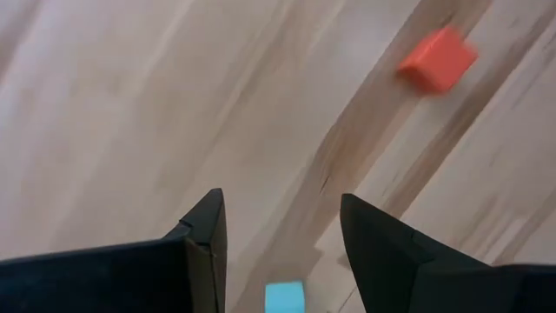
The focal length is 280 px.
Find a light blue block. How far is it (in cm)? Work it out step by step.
Pixel: (284, 296)
Edges: (265, 297), (303, 297)
Apparent span = 303 - 265 = 38 px
Physical span ~ 3.0 cm
Depth = focal length * physical span / apparent span = 280 * 3.0 / 38 = 22.1 cm
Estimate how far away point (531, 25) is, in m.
0.20
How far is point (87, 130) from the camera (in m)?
0.20
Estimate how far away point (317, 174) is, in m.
0.21
